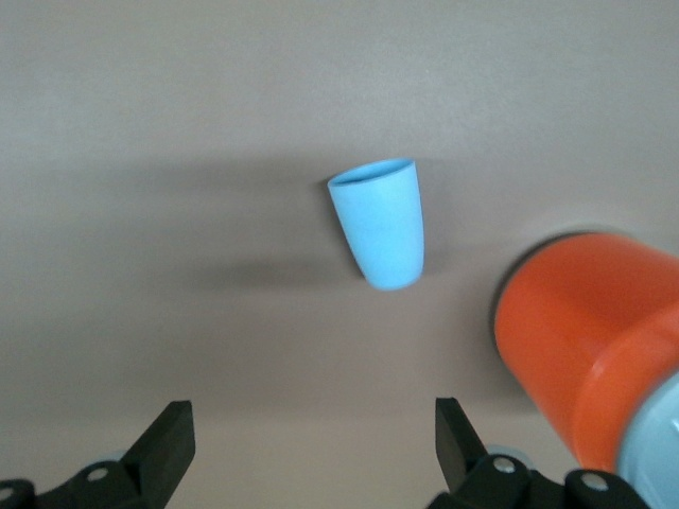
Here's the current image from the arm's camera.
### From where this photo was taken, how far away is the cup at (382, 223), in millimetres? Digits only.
342

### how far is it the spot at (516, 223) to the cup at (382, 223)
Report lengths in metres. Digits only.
0.147

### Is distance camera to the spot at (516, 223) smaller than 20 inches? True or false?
true

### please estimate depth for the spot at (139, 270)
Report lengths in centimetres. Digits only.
42.2

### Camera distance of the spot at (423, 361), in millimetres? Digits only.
447

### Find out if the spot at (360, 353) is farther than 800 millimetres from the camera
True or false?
false

